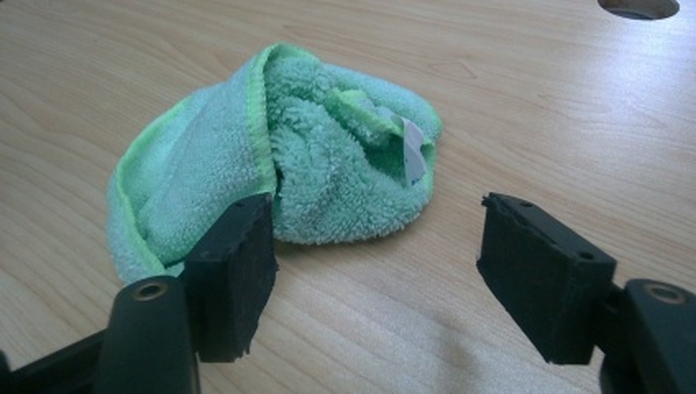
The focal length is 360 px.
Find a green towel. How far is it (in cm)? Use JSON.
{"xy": [302, 132], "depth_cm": 14.3}
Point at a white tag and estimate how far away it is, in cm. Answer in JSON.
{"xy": [414, 161], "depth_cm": 15.0}
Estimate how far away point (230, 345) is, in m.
0.07
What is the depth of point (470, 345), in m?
0.13
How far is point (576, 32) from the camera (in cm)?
23.9
